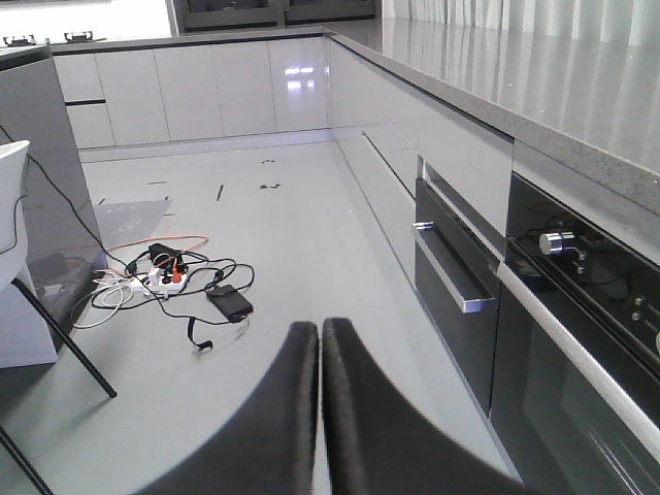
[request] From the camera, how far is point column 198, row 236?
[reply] 8.1 ft
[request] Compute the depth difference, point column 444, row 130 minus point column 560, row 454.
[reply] 1.1 ft
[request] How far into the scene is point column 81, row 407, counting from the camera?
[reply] 4.7 ft
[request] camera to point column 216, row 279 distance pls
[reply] 6.7 ft
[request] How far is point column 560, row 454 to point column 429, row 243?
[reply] 2.1 ft
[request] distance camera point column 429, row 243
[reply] 4.5 ft
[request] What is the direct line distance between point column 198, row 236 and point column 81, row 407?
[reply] 3.7 ft
